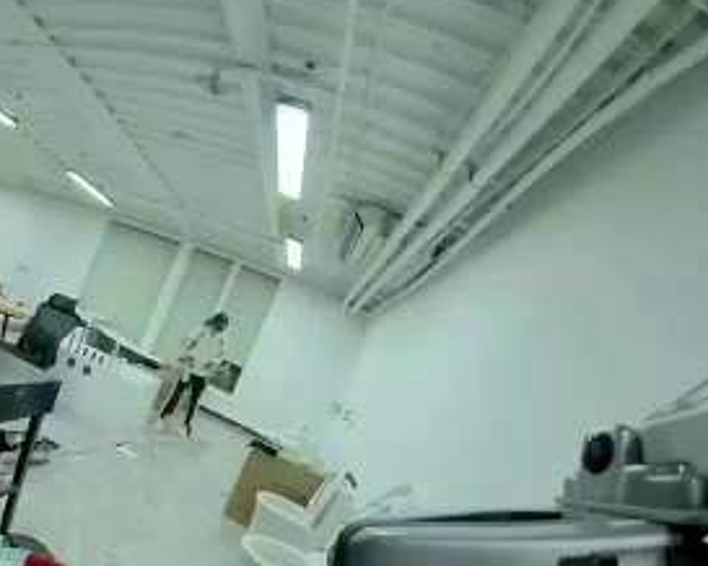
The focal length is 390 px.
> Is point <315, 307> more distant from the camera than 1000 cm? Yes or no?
No.
